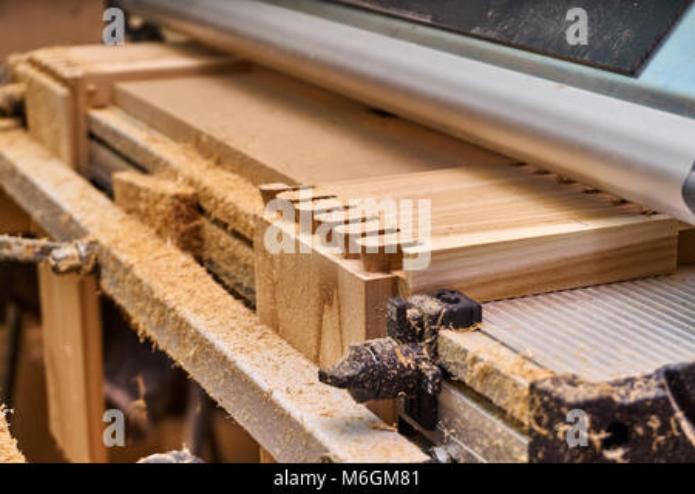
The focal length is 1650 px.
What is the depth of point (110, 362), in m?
1.682
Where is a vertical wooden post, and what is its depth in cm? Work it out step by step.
Pixel: (73, 363)
Opposite edges: (65, 275), (82, 460)
Apparent size = √((82 - 65)² + (460 - 275)²) = 186 px
True size ≈ 14.3 cm
Depth = focal length · true size / apparent size = 1650 · 14.3 / 186 = 126.9 cm
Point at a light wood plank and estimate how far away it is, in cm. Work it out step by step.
Pixel: (288, 130)
Opposite edges: (115, 99), (507, 161)
Apparent size = √((507 - 115)² + (161 - 99)²) = 397 px
True size ≈ 26.6 cm
Depth = focal length · true size / apparent size = 1650 · 26.6 / 397 = 110.6 cm
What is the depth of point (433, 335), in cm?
82.6
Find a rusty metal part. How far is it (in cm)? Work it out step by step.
Pixel: (405, 354)
Opposite edges: (357, 400), (464, 295)
Apparent size = √((464 - 357)² + (400 - 295)²) = 150 px
True size ≈ 7.5 cm
Depth = focal length · true size / apparent size = 1650 · 7.5 / 150 = 82.5 cm
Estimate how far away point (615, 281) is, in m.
0.890
